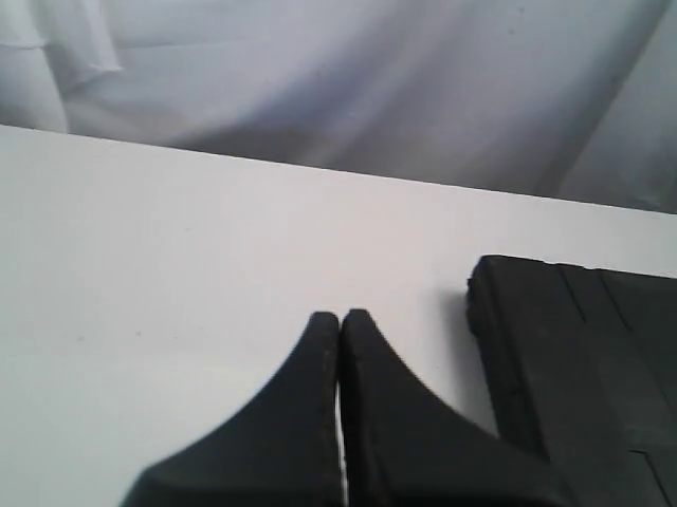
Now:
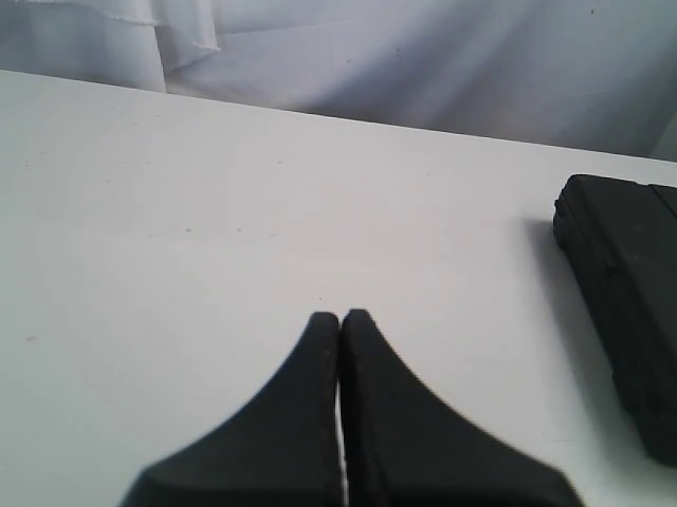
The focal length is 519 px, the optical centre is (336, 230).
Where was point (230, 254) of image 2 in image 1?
[124, 372]
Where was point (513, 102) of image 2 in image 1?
[437, 122]
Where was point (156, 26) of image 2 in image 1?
[44, 47]
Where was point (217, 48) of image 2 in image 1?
[118, 67]
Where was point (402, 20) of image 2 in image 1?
[321, 41]
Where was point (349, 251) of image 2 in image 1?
[257, 355]
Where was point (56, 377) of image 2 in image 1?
out of view
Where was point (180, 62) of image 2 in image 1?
[79, 80]
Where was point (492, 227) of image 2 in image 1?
[406, 306]
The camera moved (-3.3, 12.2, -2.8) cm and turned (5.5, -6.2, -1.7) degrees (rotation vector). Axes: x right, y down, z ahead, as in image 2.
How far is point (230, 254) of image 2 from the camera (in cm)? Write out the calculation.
Match in image 1: (124, 372)
Lens distortion: small
Corrected for the turn = (124, 372) rotated by (-5.5, 6.2, 1.7) degrees = (177, 415)
Shift in y = 415 - 254 = 161 px
Pixels from centre = 415 - 230 = 185 px
Depth = (focal length * move down - pixels from centre * move ahead) / shift = (519 * 12.2 - 185 * (-2.8)) / 161 = (6331.8 - (-518)) / 161 = 6849.8 / 161 = 42.5 cm
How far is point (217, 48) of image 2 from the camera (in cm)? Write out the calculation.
Match in image 1: (118, 67)
Lens distortion: small
Corrected for the turn = (118, 67) rotated by (-5.5, 6.2, 1.7) degrees = (190, 120)
Shift in y = 120 - 48 = 72 px
Pixels from centre = 120 - 230 = -110 px
Depth = (focal length * move down - pixels from centre * move ahead) / shift = (519 * 12.2 - (-110) * (-2.8)) / 72 = (6331.8 - 308) / 72 = 6023.8 / 72 = 83.7 cm
